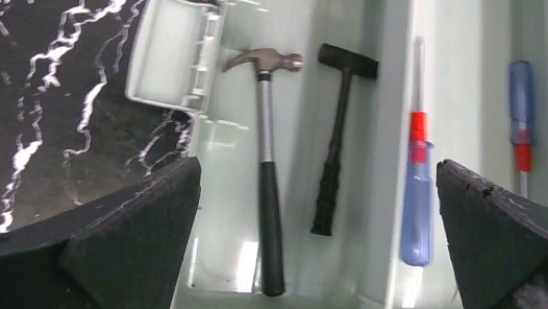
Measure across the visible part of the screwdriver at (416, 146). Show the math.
Real size ≈ 18.9 cm
Opposite edges: (416, 38), (416, 265)
Apparent size = 265 − 38 = 227 px
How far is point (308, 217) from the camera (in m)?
0.426
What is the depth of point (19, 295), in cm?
6.1
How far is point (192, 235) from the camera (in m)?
0.382
